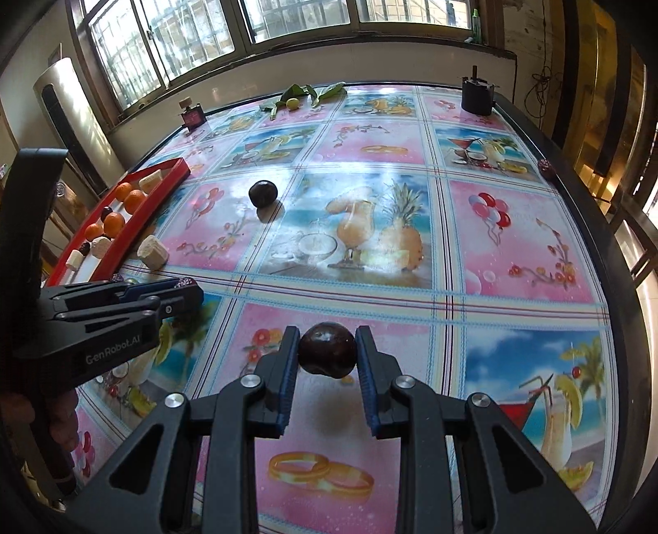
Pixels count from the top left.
Prompt: Is it the case that the dark round fruit near (327, 354) lies farther from the camera than the table near (514, 247)?
[A] Yes [B] No
Response: B

Prompt: Compared with pixel (515, 333), is pixel (508, 247) closer to the camera?
[A] Yes [B] No
Response: B

Prompt: which is deeper pixel (440, 174) or pixel (440, 75)
[A] pixel (440, 75) [B] pixel (440, 174)
Response: A

